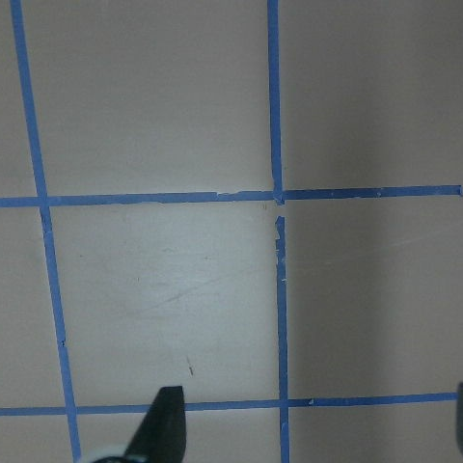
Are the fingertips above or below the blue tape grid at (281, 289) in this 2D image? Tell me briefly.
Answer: The fingertips appear below the blue tape grid at (281, 289) in the 2D image.
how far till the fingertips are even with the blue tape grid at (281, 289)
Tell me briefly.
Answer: 318 mm from the fingertips.
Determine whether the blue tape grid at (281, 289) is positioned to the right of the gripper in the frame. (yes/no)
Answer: no
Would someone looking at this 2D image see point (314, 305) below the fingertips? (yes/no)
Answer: No.
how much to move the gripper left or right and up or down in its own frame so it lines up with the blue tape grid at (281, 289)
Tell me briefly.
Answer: Go 17 mm left and 39 mm down.
